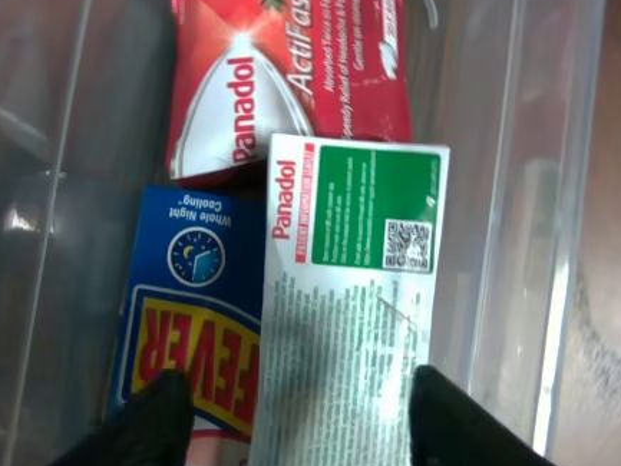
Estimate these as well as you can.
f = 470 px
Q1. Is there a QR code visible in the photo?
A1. Yes, there is one.

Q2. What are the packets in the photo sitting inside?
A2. A clear container

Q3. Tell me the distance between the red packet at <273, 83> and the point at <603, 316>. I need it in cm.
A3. About 15.5 cm.

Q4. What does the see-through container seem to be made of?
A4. It seems to be made of clear plastic.

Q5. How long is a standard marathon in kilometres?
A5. About 42.2 kilometres

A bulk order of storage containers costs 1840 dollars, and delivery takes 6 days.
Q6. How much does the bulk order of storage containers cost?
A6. The bulk order costs 1840 dollars.

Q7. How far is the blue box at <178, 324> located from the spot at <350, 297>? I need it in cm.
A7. About 6.8 cm.

